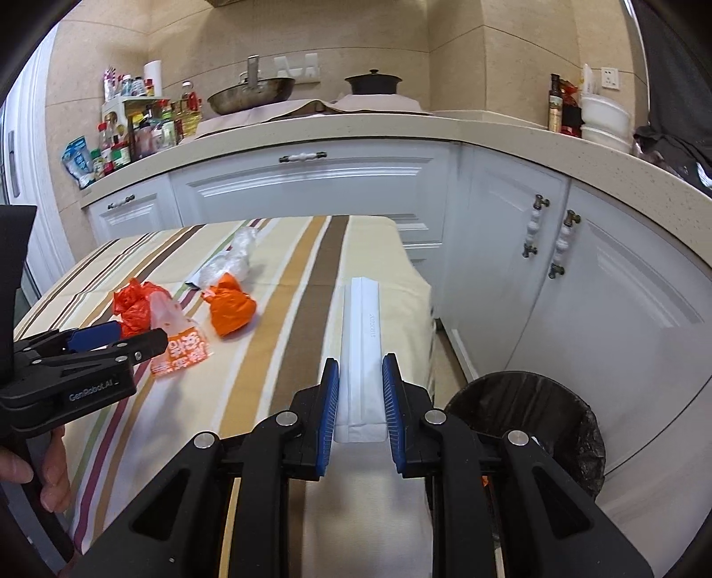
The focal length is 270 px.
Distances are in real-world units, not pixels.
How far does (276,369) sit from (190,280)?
17.3cm

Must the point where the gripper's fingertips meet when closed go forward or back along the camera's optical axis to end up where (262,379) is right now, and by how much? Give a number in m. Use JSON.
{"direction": "forward", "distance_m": 0.049}

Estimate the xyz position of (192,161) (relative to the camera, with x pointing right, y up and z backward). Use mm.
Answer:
(-431, 357, -542)

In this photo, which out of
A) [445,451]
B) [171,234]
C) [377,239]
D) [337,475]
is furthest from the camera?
[171,234]

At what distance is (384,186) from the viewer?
0.675 meters

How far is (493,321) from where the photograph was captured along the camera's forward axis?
0.603 m

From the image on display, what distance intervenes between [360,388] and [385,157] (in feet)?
2.147

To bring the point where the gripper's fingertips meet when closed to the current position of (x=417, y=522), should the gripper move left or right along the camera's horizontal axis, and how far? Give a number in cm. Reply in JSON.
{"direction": "right", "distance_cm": 2.8}

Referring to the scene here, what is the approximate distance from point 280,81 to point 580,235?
0.894 metres

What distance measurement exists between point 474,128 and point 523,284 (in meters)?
0.372

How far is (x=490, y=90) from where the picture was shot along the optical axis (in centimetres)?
56.1

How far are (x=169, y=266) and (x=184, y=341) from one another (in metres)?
0.211

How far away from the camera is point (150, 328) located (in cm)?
20.3

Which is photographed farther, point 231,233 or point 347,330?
point 231,233

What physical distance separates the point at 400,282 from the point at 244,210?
0.569 meters

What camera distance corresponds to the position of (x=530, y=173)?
38.3 cm

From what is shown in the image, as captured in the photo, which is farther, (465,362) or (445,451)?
(465,362)

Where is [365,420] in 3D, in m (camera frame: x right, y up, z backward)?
(0.002, -0.048, -0.102)

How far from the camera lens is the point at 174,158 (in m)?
0.523

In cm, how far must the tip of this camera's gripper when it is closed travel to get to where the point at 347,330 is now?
2.3

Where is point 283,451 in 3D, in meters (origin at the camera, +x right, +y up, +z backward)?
(-0.021, -0.043, -0.066)

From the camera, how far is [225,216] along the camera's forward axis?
66.2cm

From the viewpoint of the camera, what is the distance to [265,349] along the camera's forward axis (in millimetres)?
201

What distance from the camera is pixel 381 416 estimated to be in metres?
0.103

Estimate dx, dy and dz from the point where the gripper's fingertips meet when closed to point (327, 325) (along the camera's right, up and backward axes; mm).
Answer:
(-27, 15, -93)

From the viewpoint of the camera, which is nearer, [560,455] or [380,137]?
[560,455]

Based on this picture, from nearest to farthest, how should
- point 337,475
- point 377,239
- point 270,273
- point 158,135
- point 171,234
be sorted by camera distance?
point 337,475 → point 270,273 → point 377,239 → point 171,234 → point 158,135
